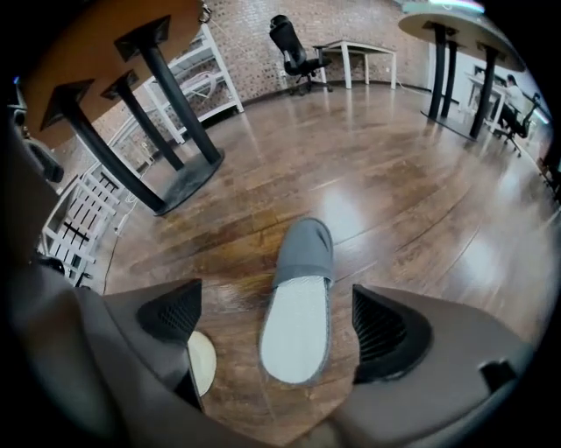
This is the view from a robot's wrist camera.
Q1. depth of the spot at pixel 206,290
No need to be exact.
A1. That's 11 in.

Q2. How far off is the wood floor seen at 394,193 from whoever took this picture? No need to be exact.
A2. The wood floor seen at 394,193 sits about 12 in away.

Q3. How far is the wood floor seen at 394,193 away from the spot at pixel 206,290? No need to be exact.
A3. It's about 23 in.

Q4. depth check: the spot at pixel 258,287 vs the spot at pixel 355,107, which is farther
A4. The spot at pixel 355,107 is further.

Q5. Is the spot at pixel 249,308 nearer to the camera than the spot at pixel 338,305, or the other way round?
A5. The spot at pixel 338,305 is nearer.

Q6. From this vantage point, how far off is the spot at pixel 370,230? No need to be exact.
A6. Maybe 11 in.

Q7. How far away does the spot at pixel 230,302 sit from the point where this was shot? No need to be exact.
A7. Its depth is about 10 in.

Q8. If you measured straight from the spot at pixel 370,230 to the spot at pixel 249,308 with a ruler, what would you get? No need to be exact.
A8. Somewhere around 13 in.

